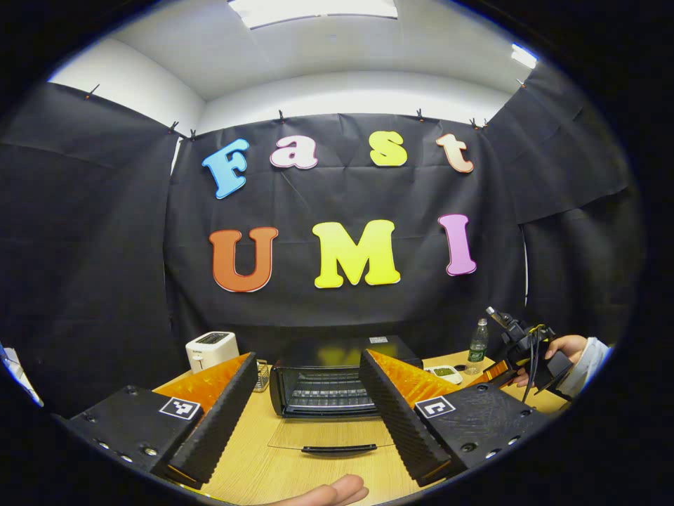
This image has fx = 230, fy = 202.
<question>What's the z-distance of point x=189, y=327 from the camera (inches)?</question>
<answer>About 29.6 in</answer>
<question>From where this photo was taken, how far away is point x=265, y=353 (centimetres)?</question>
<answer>About 73.4 cm</answer>
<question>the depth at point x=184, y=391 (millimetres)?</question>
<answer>About 69 mm</answer>
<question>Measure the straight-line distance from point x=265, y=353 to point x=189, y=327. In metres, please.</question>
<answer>About 0.364 m</answer>
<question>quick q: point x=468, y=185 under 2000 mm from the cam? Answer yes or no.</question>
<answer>Yes</answer>
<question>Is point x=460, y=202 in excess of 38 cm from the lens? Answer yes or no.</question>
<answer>Yes</answer>
